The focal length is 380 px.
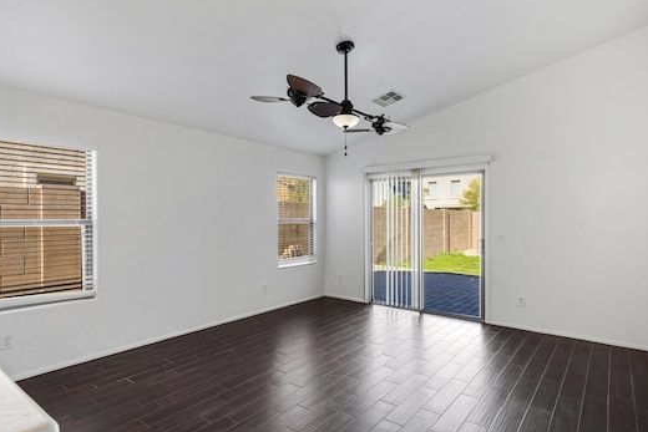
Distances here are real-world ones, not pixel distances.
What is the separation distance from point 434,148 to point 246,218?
2851 millimetres

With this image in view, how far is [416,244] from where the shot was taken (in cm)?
558

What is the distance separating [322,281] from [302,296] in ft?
1.77

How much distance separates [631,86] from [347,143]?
362cm

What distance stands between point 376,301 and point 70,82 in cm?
477

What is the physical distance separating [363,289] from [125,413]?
3.92 meters

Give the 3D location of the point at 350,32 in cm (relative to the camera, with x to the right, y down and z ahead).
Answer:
(23, -154, 318)

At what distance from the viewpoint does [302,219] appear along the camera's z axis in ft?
20.9

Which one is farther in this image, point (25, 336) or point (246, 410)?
point (25, 336)

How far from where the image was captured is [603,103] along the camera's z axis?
3.98 m

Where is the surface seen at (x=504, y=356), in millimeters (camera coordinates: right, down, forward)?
(1830, 1428, 3684)

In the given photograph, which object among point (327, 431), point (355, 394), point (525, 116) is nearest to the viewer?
point (327, 431)

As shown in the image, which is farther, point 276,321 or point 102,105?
point 276,321

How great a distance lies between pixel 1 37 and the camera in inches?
110

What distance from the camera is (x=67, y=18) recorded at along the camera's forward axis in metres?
2.65

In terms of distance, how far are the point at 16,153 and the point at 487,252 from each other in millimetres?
5160

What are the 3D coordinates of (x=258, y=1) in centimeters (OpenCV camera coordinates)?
(-45, -151, 272)

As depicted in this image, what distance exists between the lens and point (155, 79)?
3.56 meters

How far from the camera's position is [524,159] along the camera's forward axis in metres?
4.53

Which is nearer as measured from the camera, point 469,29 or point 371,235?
point 469,29

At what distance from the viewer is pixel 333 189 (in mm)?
6526

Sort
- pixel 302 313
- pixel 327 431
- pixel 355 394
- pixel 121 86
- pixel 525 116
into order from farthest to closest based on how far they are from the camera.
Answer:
pixel 302 313
pixel 525 116
pixel 121 86
pixel 355 394
pixel 327 431

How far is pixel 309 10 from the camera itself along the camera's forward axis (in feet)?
9.40
